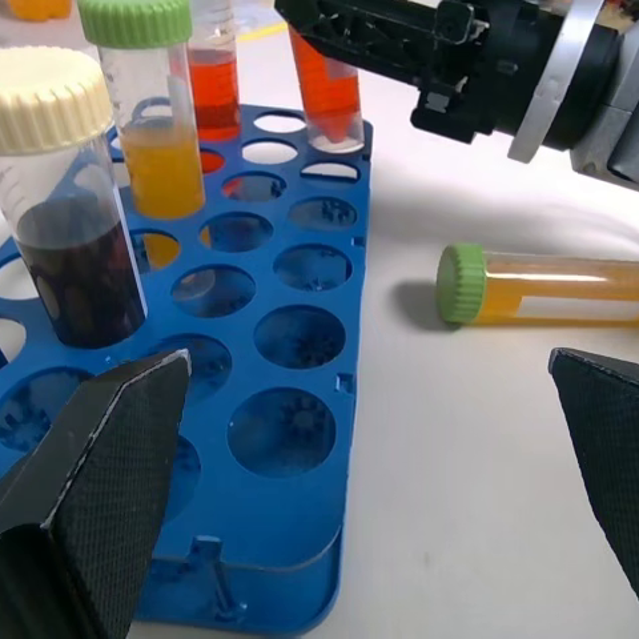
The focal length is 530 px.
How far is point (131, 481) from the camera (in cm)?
7.4
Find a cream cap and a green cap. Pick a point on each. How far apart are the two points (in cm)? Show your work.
Cream cap: pixel (21, 100), depth ≈ 11.6 cm
Green cap: pixel (113, 23), depth ≈ 16.5 cm
Offset across the image ≈ 4.5 cm
Depth offset = 16.5 - 11.6 = 4.9 cm
Total distance = √(offset across the image² + depth offset²) = √(4.5² + 4.9²) = 6.7 cm
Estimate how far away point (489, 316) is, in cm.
23.3
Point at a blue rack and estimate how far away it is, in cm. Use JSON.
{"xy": [264, 316], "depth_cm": 17.5}
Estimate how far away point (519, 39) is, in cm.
19.6
